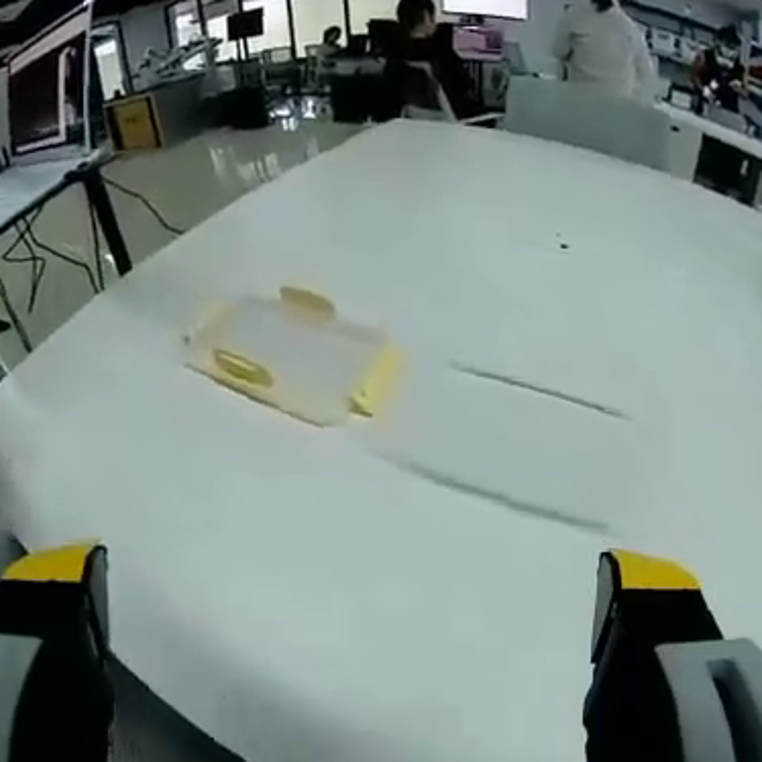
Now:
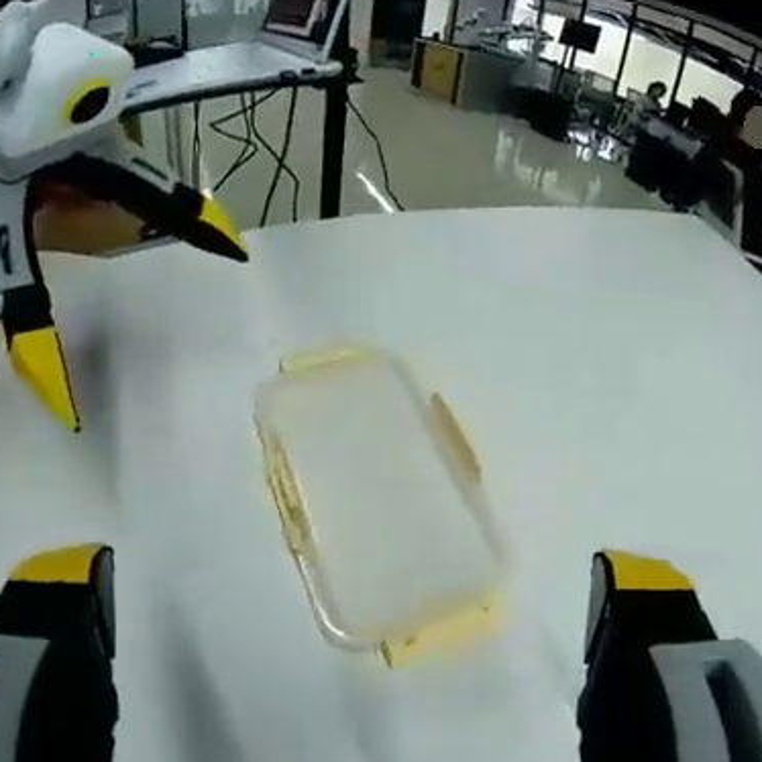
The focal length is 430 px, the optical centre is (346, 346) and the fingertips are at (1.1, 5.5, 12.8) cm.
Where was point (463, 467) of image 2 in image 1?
[322, 313]
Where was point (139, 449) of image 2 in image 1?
[116, 434]
